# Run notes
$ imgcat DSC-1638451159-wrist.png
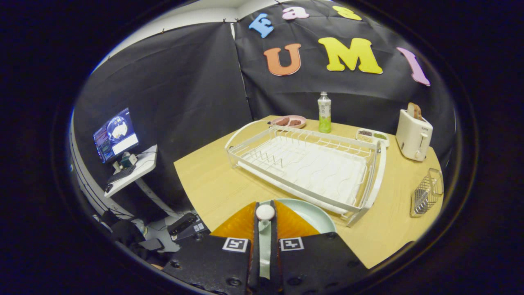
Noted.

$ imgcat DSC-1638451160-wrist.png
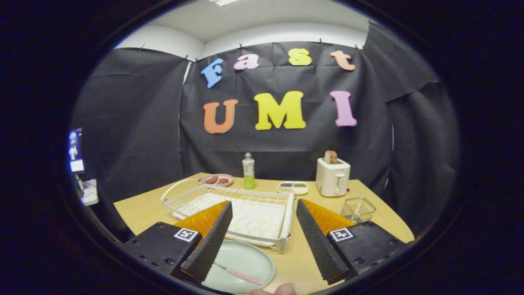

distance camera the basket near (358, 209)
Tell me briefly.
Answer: Somewhere near 35.7 cm.
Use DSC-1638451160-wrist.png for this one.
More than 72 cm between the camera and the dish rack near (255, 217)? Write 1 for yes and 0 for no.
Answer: 0
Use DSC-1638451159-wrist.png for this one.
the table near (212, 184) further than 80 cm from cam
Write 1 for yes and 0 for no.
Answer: 0
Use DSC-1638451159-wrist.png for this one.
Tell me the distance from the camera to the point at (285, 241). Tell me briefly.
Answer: 6.2 cm.
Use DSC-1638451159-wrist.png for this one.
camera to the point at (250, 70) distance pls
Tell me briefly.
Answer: Roughly 92.3 cm.
